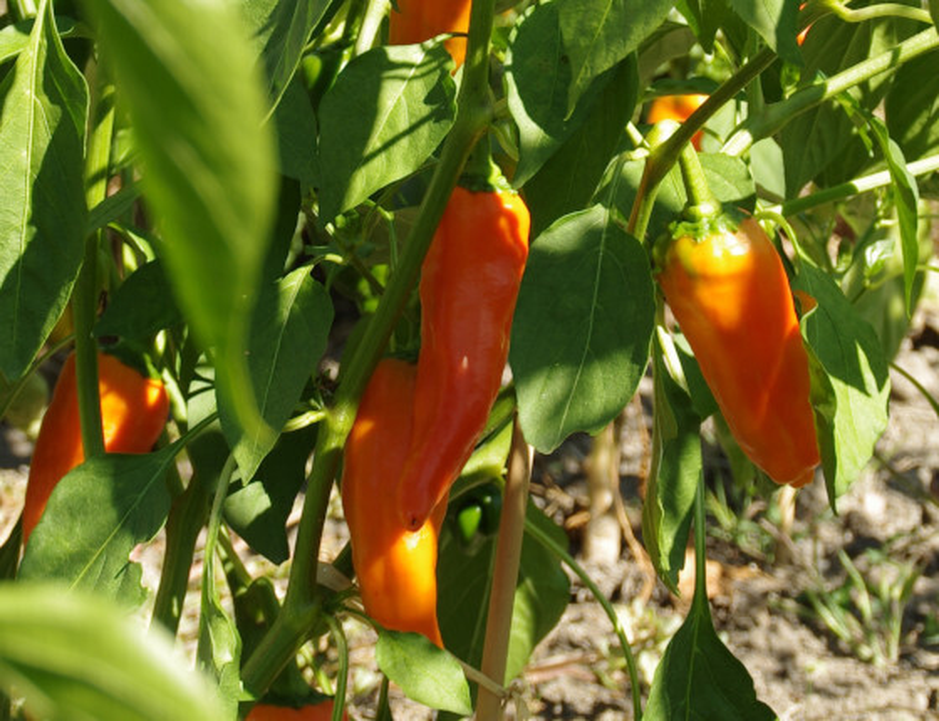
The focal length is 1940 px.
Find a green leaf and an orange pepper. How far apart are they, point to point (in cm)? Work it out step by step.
Green leaf: at (669, 470), depth: about 76.5 cm
Orange pepper: at (463, 337), depth: about 73.8 cm
Gap across the image: about 9.6 cm
Depth gap = 76.5 - 73.8 = 2.7 cm
Total distance = sqrt(gap across the image^2 + depth gap^2) = sqrt(9.6^2 + 2.7^2) = 10.0 cm
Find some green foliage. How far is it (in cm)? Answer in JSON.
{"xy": [581, 327], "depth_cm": 66.5}
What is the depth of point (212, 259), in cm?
35.7
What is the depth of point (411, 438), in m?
0.744
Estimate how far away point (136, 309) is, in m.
0.750
